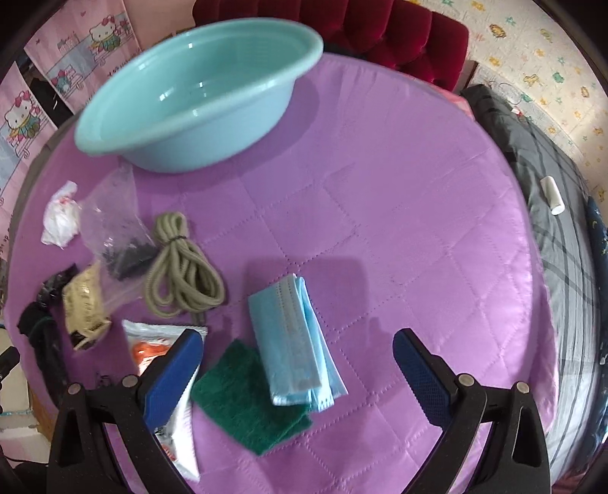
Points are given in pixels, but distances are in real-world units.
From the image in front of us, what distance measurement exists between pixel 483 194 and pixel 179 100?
40.9cm

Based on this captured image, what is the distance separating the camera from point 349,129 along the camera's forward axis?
0.221 metres

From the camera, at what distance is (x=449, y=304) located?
0.163 m

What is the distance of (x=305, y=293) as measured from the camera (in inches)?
6.01

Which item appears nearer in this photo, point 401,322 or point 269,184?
point 401,322

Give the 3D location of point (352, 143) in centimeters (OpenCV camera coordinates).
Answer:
(5.4, -12.4, 21.4)

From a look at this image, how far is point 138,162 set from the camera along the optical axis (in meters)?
0.165

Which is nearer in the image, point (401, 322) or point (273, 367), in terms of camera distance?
point (273, 367)

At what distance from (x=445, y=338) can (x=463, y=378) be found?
108 millimetres

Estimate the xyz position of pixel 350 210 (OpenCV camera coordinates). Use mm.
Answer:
(42, -45, 191)

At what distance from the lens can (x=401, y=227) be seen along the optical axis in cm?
18.4

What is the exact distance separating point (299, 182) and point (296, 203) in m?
0.023

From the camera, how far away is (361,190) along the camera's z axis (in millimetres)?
197

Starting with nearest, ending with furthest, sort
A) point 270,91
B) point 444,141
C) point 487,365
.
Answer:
point 270,91
point 487,365
point 444,141

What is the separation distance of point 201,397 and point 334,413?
9.8 cm

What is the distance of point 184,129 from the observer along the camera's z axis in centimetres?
11.6

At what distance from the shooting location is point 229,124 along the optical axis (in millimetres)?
153

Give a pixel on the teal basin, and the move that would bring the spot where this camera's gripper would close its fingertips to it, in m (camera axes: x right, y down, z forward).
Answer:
[198,95], offset (-0.144, -0.273, 0.113)

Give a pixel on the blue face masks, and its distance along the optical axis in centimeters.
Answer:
(295, 342), 12.8 centimeters
